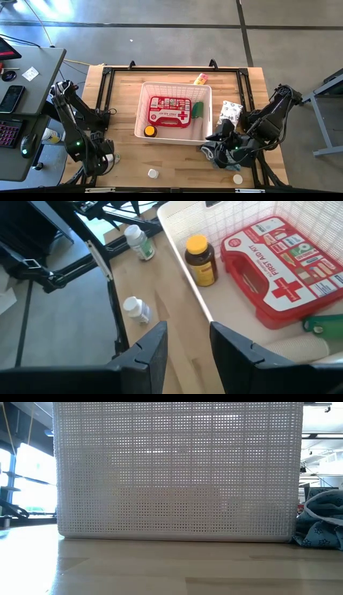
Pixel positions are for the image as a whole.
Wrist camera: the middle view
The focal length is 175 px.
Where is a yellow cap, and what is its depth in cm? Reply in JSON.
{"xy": [196, 244], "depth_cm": 38.6}
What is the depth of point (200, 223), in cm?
41.2
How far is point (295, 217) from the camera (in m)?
0.387
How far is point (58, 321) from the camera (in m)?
1.776
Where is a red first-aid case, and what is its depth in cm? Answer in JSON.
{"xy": [279, 264], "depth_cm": 35.6}
